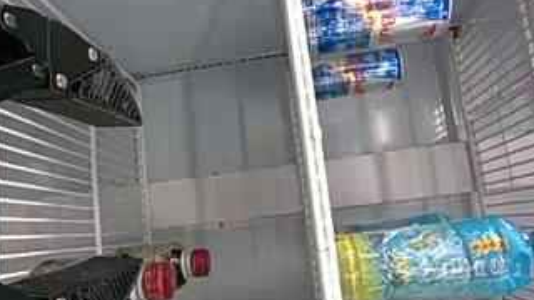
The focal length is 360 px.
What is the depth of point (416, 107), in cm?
63.0
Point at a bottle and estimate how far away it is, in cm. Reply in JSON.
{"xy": [438, 257], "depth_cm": 29.8}
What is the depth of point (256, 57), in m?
0.621
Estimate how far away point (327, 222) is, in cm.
27.4
